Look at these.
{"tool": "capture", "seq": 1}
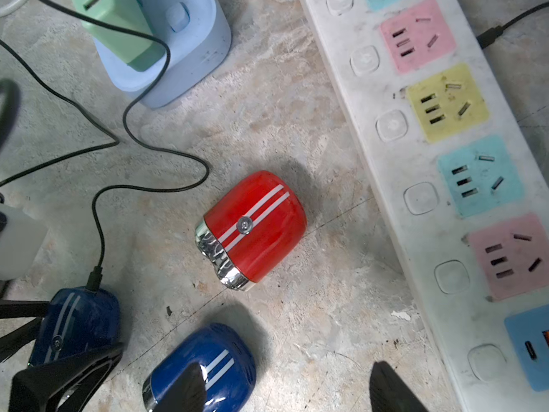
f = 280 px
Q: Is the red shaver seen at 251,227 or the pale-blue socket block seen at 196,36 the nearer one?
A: red shaver
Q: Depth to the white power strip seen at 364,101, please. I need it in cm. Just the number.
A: 17.1
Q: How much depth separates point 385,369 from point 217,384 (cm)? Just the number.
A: 8.7
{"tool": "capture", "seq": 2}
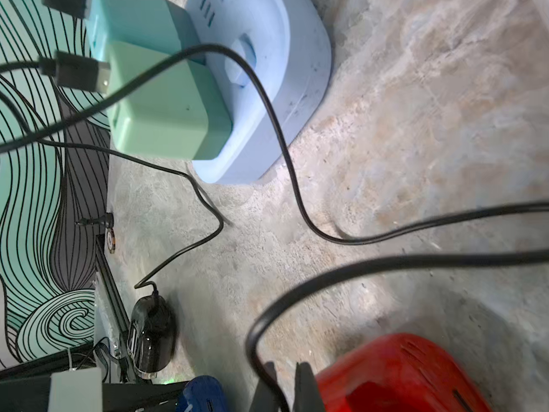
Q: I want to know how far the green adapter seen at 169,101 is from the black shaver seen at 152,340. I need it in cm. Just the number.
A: 23.2
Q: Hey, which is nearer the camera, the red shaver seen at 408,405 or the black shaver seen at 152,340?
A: red shaver
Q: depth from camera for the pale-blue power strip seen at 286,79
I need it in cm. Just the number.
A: 11.3
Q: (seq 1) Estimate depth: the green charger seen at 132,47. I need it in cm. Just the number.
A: 18.8
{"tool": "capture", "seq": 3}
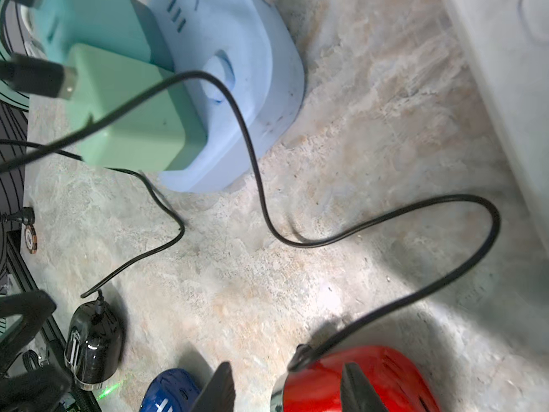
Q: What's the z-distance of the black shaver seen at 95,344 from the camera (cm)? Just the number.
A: 25.0
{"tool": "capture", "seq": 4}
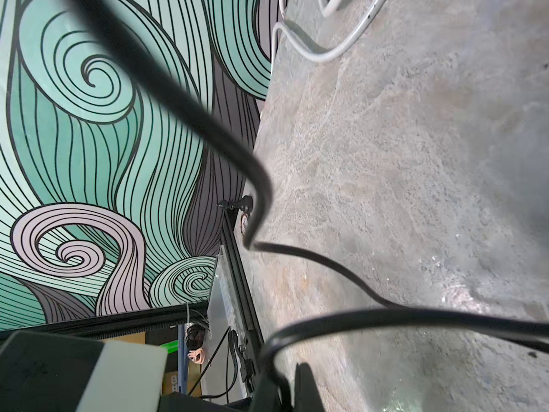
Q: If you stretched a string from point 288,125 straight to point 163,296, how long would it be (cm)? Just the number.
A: 48.2
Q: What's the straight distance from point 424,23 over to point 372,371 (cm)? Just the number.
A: 18.8
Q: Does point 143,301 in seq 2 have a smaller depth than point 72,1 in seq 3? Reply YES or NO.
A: NO
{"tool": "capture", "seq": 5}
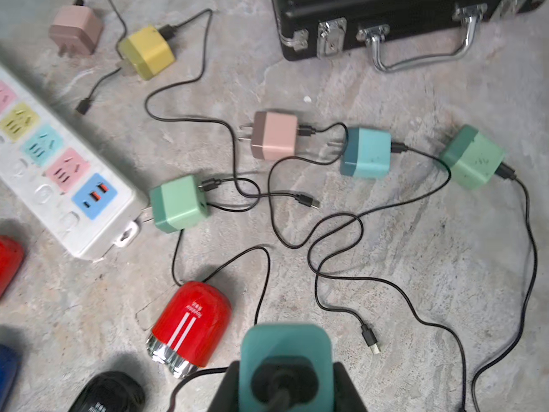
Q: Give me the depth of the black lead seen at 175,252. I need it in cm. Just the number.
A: 27.9
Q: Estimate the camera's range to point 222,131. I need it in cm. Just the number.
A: 32.1
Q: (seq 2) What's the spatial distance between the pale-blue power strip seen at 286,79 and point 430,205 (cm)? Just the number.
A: 7.0
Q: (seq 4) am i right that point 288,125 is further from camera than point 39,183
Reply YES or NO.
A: NO
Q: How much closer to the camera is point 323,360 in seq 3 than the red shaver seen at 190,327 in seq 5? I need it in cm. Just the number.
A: 11.2
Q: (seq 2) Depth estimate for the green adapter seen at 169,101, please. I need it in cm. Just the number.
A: 11.8
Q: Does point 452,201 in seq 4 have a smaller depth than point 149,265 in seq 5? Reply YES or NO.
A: YES
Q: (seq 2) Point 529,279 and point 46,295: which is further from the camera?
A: point 46,295
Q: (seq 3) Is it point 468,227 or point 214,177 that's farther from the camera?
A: point 214,177
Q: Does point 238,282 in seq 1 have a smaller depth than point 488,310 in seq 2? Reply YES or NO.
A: NO
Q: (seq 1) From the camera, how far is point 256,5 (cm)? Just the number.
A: 23.0
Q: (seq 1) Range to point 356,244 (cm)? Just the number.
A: 18.8
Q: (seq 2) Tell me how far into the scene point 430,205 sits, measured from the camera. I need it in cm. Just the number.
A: 9.8
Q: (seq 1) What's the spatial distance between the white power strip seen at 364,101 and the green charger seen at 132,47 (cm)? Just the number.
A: 15.2
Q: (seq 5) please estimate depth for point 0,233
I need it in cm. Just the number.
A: 30.1
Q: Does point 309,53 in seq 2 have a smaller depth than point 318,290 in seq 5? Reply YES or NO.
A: YES
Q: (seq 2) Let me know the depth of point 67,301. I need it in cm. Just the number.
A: 56.7
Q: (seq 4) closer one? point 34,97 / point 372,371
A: point 372,371
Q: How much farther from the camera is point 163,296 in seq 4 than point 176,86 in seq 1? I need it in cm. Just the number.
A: 38.6
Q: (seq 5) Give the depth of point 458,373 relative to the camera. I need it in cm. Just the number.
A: 23.6
